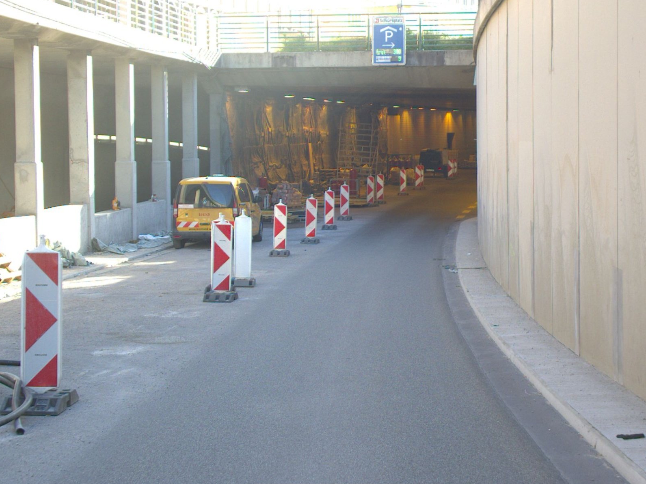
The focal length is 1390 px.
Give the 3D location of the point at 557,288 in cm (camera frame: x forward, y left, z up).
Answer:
(1583, -267, -53)

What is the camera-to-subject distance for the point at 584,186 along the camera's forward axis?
13440mm

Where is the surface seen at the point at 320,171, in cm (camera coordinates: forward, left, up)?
(6455, 13, 328)

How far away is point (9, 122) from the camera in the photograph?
3970cm

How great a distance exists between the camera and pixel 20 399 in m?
10.3

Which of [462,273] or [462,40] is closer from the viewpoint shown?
[462,273]

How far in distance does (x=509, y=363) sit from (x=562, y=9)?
4013 mm

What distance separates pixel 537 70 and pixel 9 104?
2469cm

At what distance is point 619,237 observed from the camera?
38.1ft

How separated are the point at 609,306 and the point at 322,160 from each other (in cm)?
5321

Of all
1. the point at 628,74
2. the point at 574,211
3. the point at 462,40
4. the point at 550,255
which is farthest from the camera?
the point at 462,40

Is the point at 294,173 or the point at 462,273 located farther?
the point at 294,173

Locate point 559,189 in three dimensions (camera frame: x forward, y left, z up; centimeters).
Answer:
(1561, -266, 59)

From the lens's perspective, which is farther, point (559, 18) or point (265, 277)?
point (265, 277)

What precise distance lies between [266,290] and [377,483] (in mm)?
14930

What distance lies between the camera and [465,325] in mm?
17983

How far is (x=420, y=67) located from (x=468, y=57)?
1.64 meters

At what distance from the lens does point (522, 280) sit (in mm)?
21108

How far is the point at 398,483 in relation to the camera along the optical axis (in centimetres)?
793

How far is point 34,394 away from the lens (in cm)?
1040

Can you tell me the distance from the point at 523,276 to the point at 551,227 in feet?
14.9

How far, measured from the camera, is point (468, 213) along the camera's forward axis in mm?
50003

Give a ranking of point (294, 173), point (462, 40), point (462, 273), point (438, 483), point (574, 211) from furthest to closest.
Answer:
point (294, 173)
point (462, 40)
point (462, 273)
point (574, 211)
point (438, 483)
